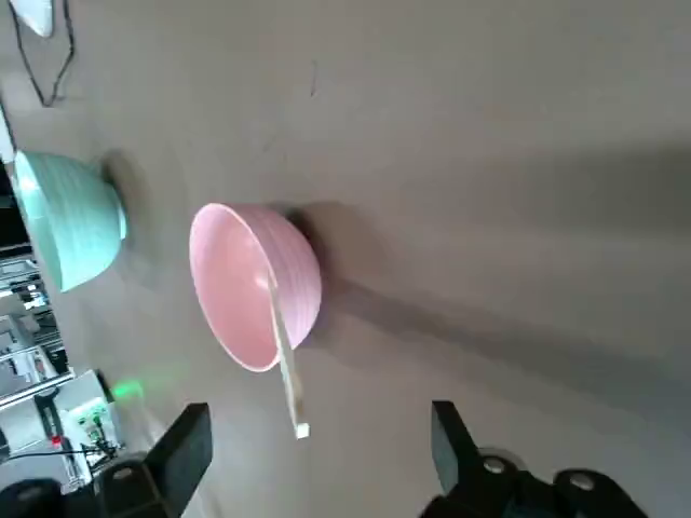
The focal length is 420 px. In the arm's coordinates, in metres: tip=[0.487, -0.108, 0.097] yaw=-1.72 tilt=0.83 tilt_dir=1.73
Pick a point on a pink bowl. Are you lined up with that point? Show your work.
Pink bowl: at (241, 243)
Going straight down, the gripper lands at: (468, 318)
Gap right in the image ≈ -0.183 m
Gap up in the image ≈ 0.008 m
Image right, in the arm's axes = (cos(yaw), sin(yaw)) = (cos(-1.72), sin(-1.72)) = (-0.149, -0.989)
Image up, in the arm's axes = (-sin(yaw), cos(yaw)) = (0.989, -0.149)
Move = gap right × image right + gap up × image up = -0.183 × (-0.149, -0.989) + 0.008 × (0.989, -0.149) = (0.035, 0.180) m
New position = tip + move = (0.487, -0.108) + (0.035, 0.180) = (0.522, 0.072) m
Distance to move = √(0.035² + 0.180²) = 0.183 m
Lined up (within 0.02 m)? 0.183 ≥ 0.02, so no
